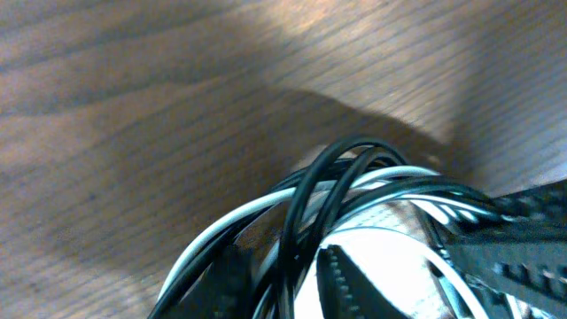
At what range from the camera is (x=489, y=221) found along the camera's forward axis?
0.308 ft

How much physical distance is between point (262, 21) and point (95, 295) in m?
0.118

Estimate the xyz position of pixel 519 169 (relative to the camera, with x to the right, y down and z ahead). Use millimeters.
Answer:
(100, 4, 121)

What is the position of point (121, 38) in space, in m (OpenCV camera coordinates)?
(-0.057, -0.042, 0.099)

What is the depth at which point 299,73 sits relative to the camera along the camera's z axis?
4.22 inches

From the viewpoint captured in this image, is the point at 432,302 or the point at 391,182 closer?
the point at 391,182

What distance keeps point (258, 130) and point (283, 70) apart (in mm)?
24

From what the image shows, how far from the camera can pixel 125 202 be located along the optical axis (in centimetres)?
10.4

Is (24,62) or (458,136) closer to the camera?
(24,62)

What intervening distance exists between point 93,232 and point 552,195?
0.150 metres

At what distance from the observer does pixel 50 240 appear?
10.2cm

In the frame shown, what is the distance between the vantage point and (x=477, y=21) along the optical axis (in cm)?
11.3

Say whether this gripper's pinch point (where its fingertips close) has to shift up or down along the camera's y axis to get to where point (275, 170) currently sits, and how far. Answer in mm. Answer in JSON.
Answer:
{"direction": "up", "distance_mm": 30}

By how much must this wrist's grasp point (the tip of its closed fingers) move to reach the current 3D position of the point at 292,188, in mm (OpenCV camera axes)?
(3, -24, 5)

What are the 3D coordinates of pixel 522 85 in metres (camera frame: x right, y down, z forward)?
(0.098, -0.031, 0.118)

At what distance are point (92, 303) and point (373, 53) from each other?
0.463 ft

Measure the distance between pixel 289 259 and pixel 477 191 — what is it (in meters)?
0.066

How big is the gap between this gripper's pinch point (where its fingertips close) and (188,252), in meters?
0.032

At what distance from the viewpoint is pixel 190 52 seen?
0.102 metres

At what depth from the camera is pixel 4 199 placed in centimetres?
9.9

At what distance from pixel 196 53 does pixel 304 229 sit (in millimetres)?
72

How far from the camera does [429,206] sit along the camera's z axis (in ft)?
0.330

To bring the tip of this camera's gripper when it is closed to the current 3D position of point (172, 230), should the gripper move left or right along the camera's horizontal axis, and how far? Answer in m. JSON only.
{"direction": "left", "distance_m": 0.041}

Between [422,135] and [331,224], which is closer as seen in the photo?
[331,224]

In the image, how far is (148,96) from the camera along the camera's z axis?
10.2 cm
